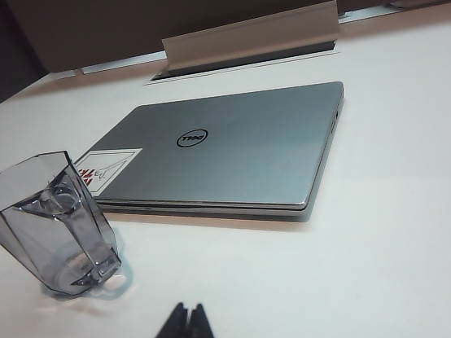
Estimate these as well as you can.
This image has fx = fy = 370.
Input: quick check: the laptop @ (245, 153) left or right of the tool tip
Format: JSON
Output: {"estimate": "right"}
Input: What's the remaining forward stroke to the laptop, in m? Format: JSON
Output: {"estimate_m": 0.272}
